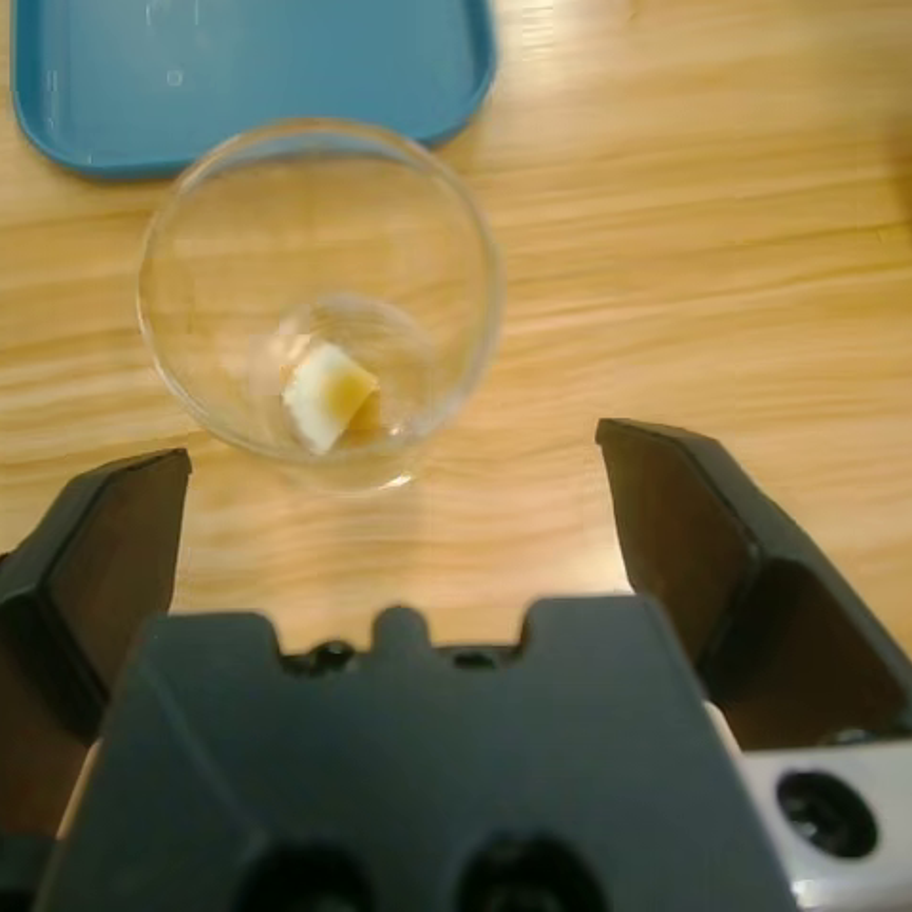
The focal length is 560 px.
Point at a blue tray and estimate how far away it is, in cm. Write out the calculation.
Position in the image: (128, 86)
Endpoints: (12, 89), (487, 89)
Size in the image = 487 - 12 = 475 px
True size ≈ 16.9 cm
Distance = focal length × true size / size in the image = 560 × 16.9 / 475 = 19.9 cm
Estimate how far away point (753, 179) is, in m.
0.20
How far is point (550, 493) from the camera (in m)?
0.19
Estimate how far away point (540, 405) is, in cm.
19.7
